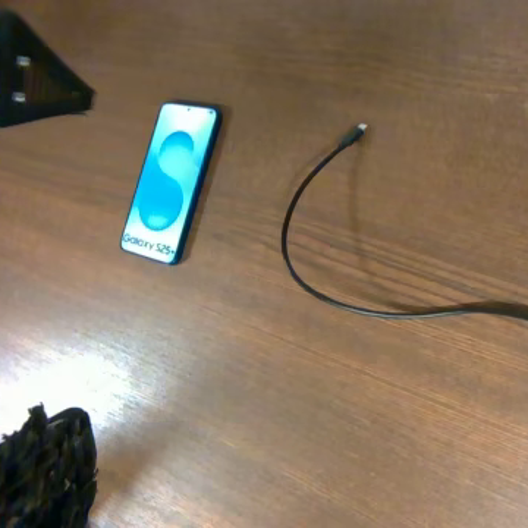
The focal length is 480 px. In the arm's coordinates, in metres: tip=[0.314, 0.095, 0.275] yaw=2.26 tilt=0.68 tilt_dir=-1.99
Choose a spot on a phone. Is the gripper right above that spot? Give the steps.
Phone: at (185, 134)
Where the gripper would land: (457, 370)
Error right in the picture ~ -0.251 m
Error up in the picture ~ 0.225 m
Picture right, in the arm's axes = (cos(yaw), sin(yaw)) = (cos(2.26), sin(2.26)) = (-0.636, 0.772)
Picture up, in the arm's axes = (-sin(yaw), cos(yaw)) = (-0.772, -0.636)
Move = error right * picture right + error up * picture up = -0.251 * (-0.636, 0.772) + 0.225 * (-0.772, -0.636) = (-0.014, -0.337) m
Target = tip + move = (0.314, 0.095) + (-0.014, -0.337) = (0.300, -0.242) m
Distance to move = sqrt((-0.014)**2 + (-0.337)**2) = 0.337 m
Lined up (within 0.02 m)? 0.337 >= 0.02, so no
